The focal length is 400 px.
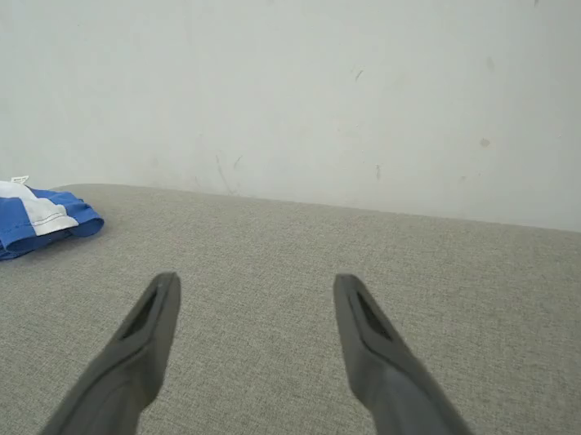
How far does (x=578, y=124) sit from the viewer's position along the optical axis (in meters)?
0.46

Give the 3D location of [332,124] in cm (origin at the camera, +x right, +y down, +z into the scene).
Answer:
(5.6, -12.7, 56.4)

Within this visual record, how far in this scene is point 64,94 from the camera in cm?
74.5

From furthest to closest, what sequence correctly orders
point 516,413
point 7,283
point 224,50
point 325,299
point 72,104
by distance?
1. point 72,104
2. point 224,50
3. point 7,283
4. point 325,299
5. point 516,413

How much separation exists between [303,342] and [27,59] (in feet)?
2.63

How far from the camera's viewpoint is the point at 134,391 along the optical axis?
74 millimetres

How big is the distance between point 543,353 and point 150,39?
2.056 feet

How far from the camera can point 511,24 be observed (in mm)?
435

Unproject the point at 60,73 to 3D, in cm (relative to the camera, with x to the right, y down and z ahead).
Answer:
(-43.0, -26.9, 72.6)

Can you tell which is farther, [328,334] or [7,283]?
[7,283]

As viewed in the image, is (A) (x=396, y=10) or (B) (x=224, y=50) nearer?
(A) (x=396, y=10)

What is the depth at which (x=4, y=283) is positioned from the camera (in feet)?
1.16

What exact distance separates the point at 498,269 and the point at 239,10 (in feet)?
1.45

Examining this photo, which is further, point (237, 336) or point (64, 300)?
point (64, 300)

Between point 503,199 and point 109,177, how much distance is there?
704mm

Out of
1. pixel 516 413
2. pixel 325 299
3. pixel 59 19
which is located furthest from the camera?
pixel 59 19

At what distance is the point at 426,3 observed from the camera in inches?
17.88

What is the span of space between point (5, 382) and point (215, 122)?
1.555ft

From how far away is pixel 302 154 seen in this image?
0.60m

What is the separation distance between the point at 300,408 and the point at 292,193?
0.45 meters

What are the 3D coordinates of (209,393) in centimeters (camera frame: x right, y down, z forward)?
(-4.8, 10.4, 23.0)

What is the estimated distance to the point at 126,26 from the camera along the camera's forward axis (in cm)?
61.9

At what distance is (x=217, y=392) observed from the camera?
0.758 ft
